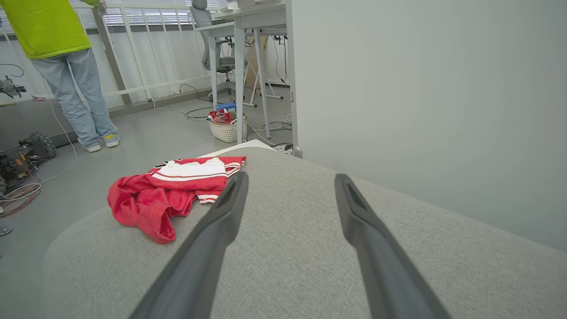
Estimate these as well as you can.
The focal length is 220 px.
Measured from the camera, the farther of the surface at (449, 129) and the person at pixel (66, 66) is the person at pixel (66, 66).
The distance between the lens and the surface at (486, 105) is 41.3 centimetres.
The range offset of the surface at (54, 160) beyond the surface at (240, 41) is 49.0 centimetres.
The distance from the person at pixel (66, 66) to the surface at (54, 160) is 76.0 centimetres.
In the real scene, the surface at (486, 105) and the surface at (449, 129) are separated by 7.9 centimetres, point to point.
Relative to the camera, the surface at (509, 261) sits at a depth of 25.3 centimetres.
